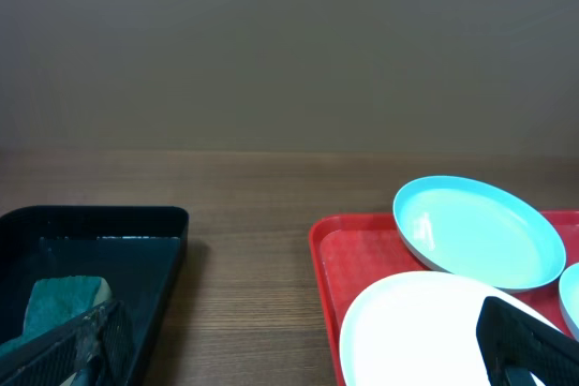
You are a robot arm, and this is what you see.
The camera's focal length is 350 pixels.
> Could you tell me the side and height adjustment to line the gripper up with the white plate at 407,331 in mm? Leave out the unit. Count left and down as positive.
-88, 162
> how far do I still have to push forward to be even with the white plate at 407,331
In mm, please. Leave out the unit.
143
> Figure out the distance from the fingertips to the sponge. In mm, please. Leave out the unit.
264
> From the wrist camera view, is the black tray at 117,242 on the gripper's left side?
yes
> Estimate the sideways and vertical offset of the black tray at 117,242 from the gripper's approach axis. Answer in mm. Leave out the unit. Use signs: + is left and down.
203, 139
